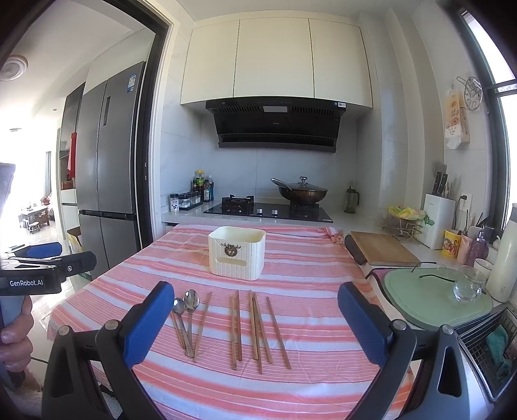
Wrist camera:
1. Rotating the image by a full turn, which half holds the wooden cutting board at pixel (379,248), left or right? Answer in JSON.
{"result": "right"}
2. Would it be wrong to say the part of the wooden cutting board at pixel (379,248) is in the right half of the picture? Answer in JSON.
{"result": "no"}
